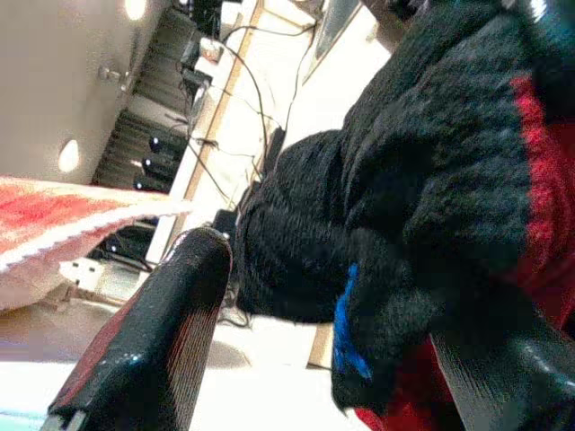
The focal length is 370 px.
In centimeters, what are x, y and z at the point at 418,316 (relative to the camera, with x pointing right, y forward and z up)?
(2.2, 6.2, -1.6)

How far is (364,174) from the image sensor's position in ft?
0.22

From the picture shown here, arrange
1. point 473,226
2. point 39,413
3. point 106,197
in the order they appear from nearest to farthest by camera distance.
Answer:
point 473,226 < point 39,413 < point 106,197

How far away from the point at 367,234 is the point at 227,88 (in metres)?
0.85

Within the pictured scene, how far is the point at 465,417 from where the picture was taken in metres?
0.07

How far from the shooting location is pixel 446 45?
6.8 centimetres

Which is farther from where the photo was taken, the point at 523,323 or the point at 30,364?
the point at 30,364

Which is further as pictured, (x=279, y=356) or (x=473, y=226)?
(x=279, y=356)

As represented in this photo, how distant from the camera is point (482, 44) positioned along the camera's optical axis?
0.06 meters

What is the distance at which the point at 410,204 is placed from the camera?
63 mm

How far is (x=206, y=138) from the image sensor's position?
32.97 inches

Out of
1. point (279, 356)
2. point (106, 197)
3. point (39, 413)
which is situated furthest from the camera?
point (279, 356)

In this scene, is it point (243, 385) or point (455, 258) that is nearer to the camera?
point (455, 258)

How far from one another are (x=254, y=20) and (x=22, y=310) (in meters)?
0.78

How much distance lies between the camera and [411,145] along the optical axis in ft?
0.20

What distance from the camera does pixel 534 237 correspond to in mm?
54

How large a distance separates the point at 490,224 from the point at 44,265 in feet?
1.02

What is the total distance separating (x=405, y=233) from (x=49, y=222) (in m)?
0.27

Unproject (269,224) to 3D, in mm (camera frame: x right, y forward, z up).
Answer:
(-5, 87, -1)

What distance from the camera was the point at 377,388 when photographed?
2.74 inches

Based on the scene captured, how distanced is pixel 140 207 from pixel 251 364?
0.19 meters

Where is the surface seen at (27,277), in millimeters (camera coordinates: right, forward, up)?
(-196, 266, -42)

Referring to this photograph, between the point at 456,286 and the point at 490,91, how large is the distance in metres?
0.03
